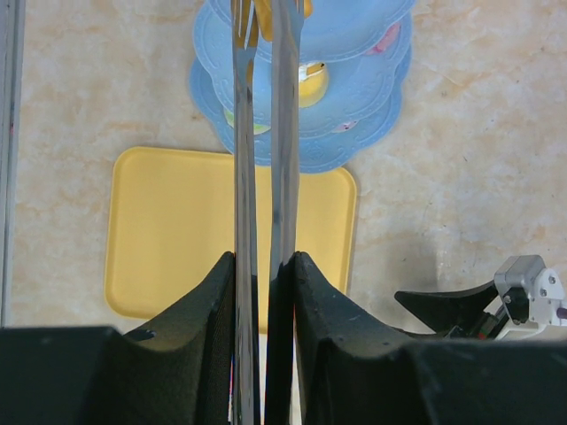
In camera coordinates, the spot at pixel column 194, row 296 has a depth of 100 millimeters.
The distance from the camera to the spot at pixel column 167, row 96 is 485 millimeters.
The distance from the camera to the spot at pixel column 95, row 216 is 492 millimeters.
